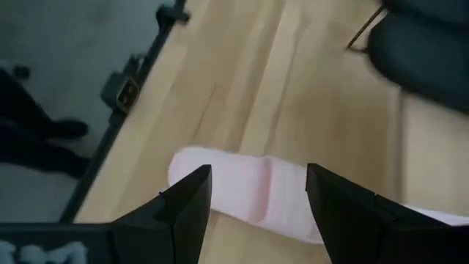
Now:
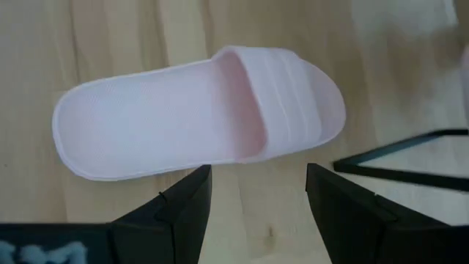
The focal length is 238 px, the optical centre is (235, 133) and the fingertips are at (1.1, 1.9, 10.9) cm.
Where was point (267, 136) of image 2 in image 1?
[267, 212]
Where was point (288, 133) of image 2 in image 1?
[283, 216]
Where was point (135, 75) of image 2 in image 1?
[218, 152]
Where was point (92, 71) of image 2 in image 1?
[200, 139]
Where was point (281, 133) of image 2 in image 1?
[278, 214]
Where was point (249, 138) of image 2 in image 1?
[260, 210]
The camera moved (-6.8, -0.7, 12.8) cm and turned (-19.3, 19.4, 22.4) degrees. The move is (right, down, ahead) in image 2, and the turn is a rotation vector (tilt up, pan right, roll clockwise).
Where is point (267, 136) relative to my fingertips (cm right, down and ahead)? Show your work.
In image 1: (267, 212)
Lens distortion: small
Without the rotation = (267, 212) rotated by (19.3, -19.4, -22.4) degrees = (199, 129)
Parallax in x = 199 - 267 = -68 px
Pixels from centre = 199 - 235 = -36 px
Depth = (focal length * move right - pixels from centre * move ahead) / parallax = (238 * (-6.8) - (-36) * 12.8) / (-68) = (-1618.4 - (-460.8)) / (-68) = -1157.6 / (-68) = 17.0 cm
Right of the camera = (x - centre x) * depth / focal length = (267 - 235) * 17.0 / 238 = 2.3 cm
Down from the camera = (y - centre y) * depth / focal length = (136 - 133) * 17.0 / 238 = 0.2 cm
From the fingertips = (right, down, depth) - fingertips = (2.3, 0.2, 17.0) - (1.1, 1.9, 10.9) = (1.2, -1.7, 6.1) cm
Is that point where the fingertips would close? no
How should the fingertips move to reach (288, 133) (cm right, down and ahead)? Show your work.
In image 1: (283, 216)
Lens distortion: small
Without the rotation = (283, 216) rotated by (19.3, -19.4, -22.4) degrees = (213, 126)
Parallax in x = 213 - 288 = -75 px
Pixels from centre = 213 - 235 = -22 px
Depth = (focal length * move right - pixels from centre * move ahead) / parallax = (238 * (-6.8) - (-22) * 12.8) / (-75) = (-1618.4 - (-281.6)) / (-75) = -1336.8 / (-75) = 17.8 cm
Right of the camera = (x - centre x) * depth / focal length = (288 - 235) * 17.8 / 238 = 4.0 cm
Down from the camera = (y - centre y) * depth / focal length = (133 - 133) * 17.8 / 238 = 0.0 cm
From the fingertips = (right, down, depth) - fingertips = (4.0, 0.0, 17.8) - (1.1, 1.9, 10.9) = (2.9, -1.9, 6.9) cm
Is that point where the fingertips would close? no
